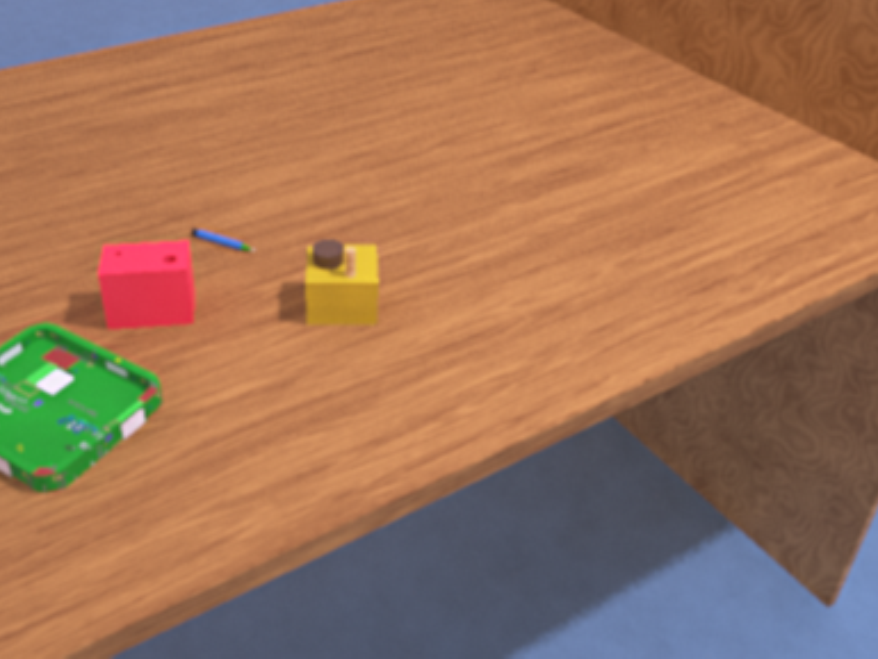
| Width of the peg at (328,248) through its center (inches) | 1.3 inches |
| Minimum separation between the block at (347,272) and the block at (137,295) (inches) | 4.8 inches |
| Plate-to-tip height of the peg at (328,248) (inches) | 0.7 inches |
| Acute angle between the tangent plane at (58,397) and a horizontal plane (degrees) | 0° |
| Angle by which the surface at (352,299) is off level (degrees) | 90° |
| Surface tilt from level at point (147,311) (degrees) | 90° |
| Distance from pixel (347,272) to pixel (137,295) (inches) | 8.6 inches |
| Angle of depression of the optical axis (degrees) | 39° |
